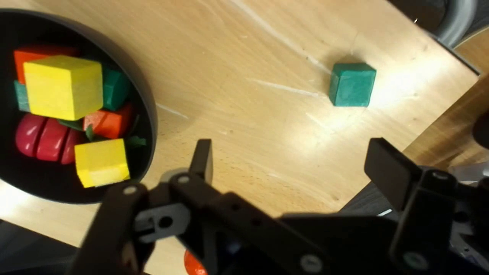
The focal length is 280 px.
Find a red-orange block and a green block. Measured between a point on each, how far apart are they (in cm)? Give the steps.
Red-orange block: at (109, 122), depth ≈ 25.8 cm
Green block: at (352, 75), depth ≈ 24.5 cm
Gap across the image ≈ 22.2 cm
Depth gap = 25.8 - 24.5 = 1.3 cm
Total distance = √(gap across the image² + depth gap²) = √(22.2² + 1.3²) = 22.2 cm
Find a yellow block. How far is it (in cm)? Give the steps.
Location: (63, 77)
Edges: (62, 55), (65, 119)
Size in the image = √((65 - 62)² + (119 - 55)²) = 64 px
Actual size ≈ 5.1 cm
Distance from the camera = focal length × actual size / size in the image = 280 × 5.1 / 64 = 22.3 cm
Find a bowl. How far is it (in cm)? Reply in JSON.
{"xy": [46, 178], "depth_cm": 27.1}
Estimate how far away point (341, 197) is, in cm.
34.5
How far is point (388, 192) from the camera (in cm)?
13.7
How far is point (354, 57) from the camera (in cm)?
26.0
